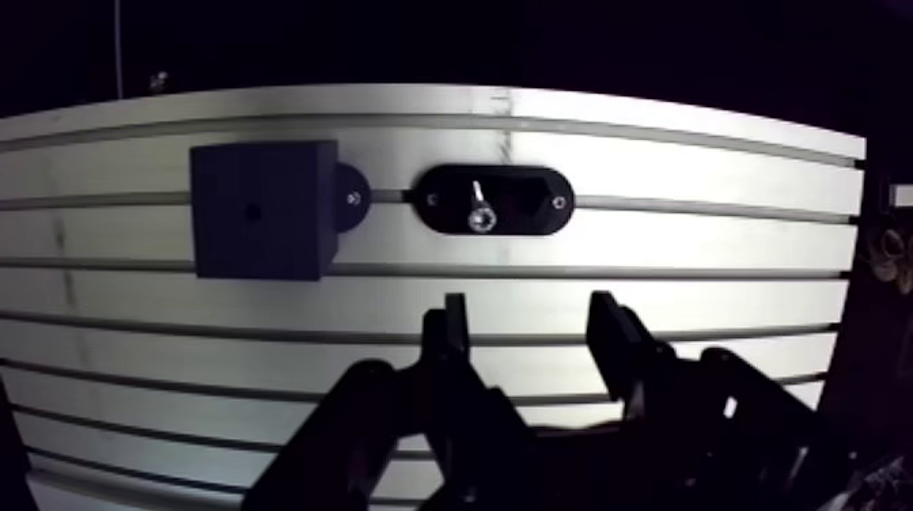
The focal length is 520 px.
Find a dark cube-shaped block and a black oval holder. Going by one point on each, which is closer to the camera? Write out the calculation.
Dark cube-shaped block: pixel (262, 207), depth ≈ 26.8 cm
Black oval holder: pixel (544, 199), depth ≈ 32.6 cm
Compare the depths: 26.8 < 32.6
Closer: dark cube-shaped block
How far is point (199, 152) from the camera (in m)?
0.26
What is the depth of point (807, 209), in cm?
34.6
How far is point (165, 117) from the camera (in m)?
0.32
